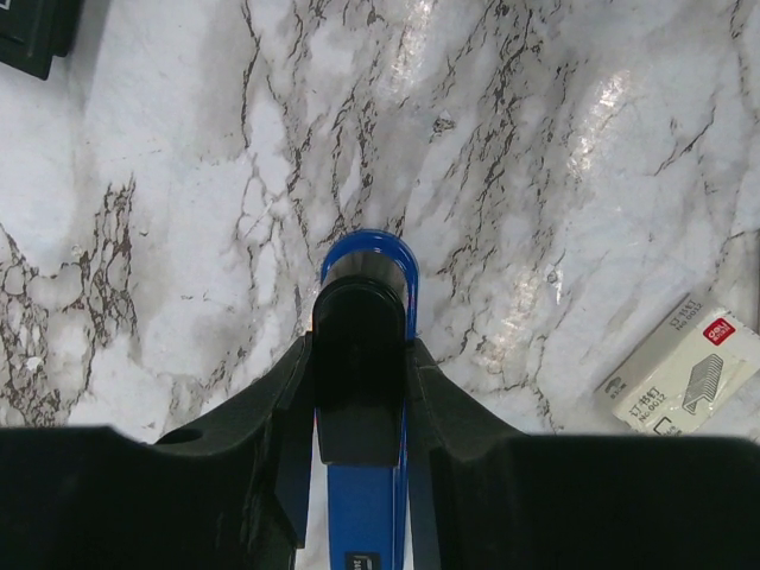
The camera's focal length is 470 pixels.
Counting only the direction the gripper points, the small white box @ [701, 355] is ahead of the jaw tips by 7 mm.
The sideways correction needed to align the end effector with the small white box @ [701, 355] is 121 mm right.
